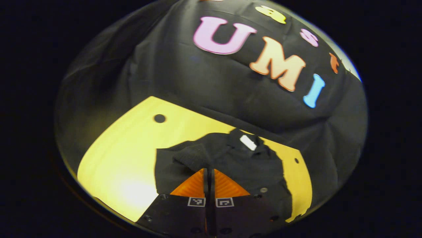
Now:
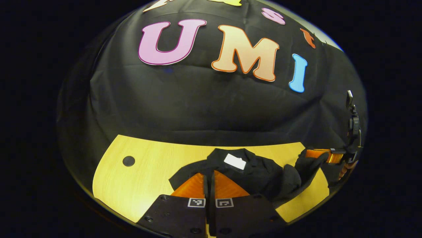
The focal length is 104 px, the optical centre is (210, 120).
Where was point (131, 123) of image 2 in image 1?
[163, 92]
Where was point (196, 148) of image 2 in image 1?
[220, 123]
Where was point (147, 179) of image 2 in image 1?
[173, 135]
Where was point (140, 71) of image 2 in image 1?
[191, 51]
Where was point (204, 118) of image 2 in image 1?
[229, 104]
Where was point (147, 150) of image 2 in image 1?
[177, 115]
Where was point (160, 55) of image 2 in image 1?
[213, 45]
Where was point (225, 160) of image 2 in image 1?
[240, 139]
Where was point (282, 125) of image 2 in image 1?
[288, 131]
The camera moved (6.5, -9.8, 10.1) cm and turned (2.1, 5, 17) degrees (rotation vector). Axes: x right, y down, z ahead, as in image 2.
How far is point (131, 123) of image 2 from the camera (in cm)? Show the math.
Match in image 1: (163, 92)
Lens distortion: too large to triangulate
Depth ≈ 49.0 cm
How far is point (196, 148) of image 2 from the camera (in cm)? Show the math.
Match in image 1: (220, 123)
Lens distortion: too large to triangulate
Depth ≈ 42.2 cm
